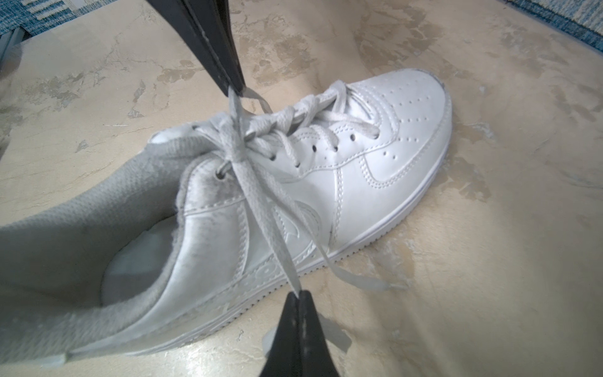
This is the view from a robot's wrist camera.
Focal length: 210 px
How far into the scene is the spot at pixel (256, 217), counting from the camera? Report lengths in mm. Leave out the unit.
89
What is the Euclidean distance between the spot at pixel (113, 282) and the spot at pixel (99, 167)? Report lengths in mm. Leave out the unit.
180
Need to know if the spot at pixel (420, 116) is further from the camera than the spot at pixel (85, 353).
yes
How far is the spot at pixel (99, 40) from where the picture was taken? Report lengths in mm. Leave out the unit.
375
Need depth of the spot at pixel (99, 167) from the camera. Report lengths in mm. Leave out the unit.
244
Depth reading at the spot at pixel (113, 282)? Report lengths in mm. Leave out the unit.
129
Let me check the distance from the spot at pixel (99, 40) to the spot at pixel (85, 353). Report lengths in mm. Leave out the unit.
500
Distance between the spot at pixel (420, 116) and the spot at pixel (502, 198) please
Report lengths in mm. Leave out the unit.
95
